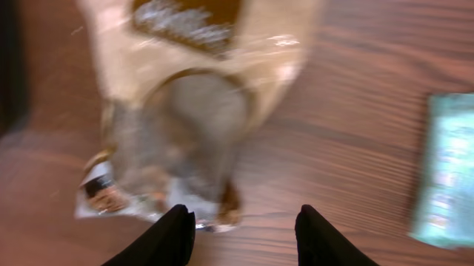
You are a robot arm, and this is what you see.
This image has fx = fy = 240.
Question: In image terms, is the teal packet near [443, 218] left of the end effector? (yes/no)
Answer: No

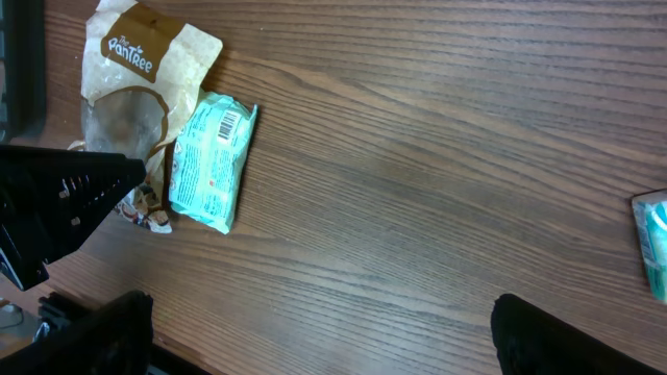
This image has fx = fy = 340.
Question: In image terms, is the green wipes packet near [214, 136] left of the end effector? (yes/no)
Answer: Yes

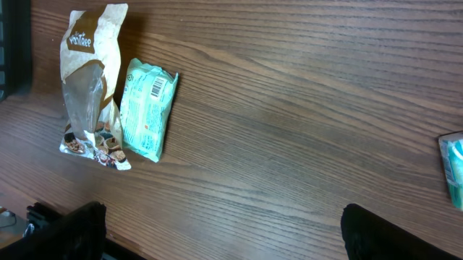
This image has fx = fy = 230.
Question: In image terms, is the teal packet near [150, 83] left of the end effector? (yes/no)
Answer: Yes

